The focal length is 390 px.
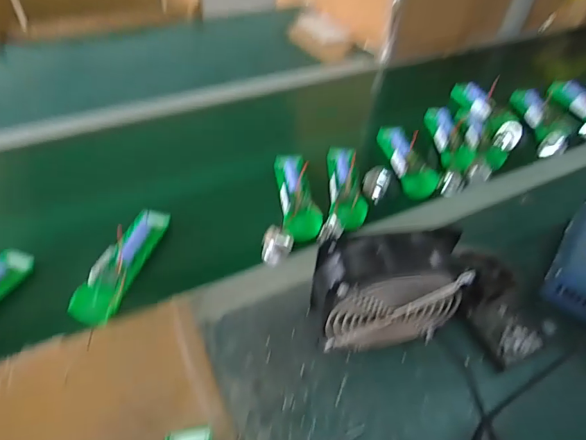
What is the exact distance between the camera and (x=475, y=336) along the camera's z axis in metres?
0.46

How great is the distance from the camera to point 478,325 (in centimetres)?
46.4

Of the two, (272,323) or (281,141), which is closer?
(272,323)

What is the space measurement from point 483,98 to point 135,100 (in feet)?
2.31

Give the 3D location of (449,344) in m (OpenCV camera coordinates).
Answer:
(0.183, 0.146, 0.455)

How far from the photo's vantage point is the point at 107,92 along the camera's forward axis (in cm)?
84.7

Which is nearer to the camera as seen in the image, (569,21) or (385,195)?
(385,195)

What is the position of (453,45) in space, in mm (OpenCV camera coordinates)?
(350, -380, 845)

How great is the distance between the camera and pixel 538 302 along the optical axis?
0.47 m

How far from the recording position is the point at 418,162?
2.013 ft

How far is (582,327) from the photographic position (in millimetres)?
449

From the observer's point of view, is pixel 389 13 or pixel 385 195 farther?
pixel 389 13

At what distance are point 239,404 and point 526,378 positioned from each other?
30.8 centimetres

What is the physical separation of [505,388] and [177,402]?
1.136 feet

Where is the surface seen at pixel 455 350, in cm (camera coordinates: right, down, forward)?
(19.0, 15.2, 45.1)

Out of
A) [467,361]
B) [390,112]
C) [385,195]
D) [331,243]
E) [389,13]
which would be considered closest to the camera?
[331,243]

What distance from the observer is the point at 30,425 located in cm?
37.4

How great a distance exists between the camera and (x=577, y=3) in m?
0.79

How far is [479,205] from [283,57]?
0.62m

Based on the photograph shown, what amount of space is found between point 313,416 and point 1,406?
30.0 centimetres

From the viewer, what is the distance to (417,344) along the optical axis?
454 millimetres

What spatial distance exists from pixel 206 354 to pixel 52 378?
0.500 ft

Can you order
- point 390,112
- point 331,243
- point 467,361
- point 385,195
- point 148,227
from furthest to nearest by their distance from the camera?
point 390,112 → point 385,195 → point 148,227 → point 467,361 → point 331,243
